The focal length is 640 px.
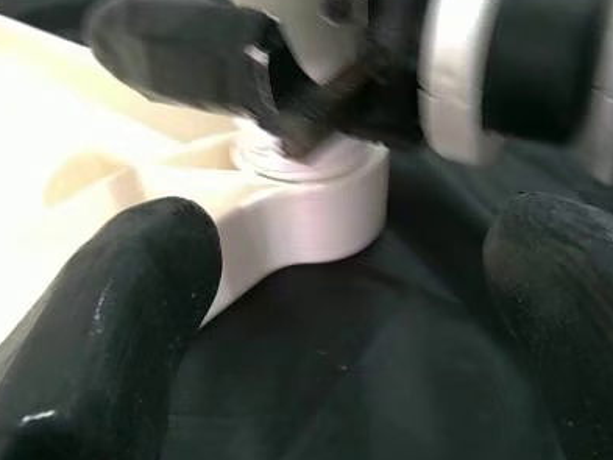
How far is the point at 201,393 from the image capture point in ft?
0.595

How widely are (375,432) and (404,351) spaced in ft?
0.089

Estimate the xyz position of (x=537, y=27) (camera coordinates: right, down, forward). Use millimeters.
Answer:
(47, -41, 127)

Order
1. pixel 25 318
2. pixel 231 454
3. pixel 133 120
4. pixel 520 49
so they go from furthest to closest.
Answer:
pixel 133 120 > pixel 231 454 > pixel 520 49 > pixel 25 318

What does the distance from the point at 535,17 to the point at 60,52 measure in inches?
9.02

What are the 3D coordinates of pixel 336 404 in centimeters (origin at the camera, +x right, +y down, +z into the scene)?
(0.8, 4.7, 17.4)

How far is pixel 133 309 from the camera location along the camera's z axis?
70 mm

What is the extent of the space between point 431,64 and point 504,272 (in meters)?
0.057

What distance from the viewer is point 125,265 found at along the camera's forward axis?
0.075 meters

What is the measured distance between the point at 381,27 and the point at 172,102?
5.9 cm

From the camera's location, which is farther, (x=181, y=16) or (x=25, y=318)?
(x=181, y=16)

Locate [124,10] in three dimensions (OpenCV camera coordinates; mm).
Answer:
(-46, -56, 158)

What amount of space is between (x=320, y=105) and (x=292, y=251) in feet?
0.226

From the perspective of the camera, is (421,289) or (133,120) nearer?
(421,289)

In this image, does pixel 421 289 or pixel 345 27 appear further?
pixel 421 289

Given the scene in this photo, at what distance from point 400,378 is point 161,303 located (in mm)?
114

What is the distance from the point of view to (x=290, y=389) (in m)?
0.180

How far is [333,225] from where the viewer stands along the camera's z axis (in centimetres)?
20.5

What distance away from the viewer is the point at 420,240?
219mm

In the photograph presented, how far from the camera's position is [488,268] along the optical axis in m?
0.103

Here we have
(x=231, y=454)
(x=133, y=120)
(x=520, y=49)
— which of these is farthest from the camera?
(x=133, y=120)

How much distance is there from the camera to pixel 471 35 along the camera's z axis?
129mm

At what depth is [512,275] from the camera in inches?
3.67
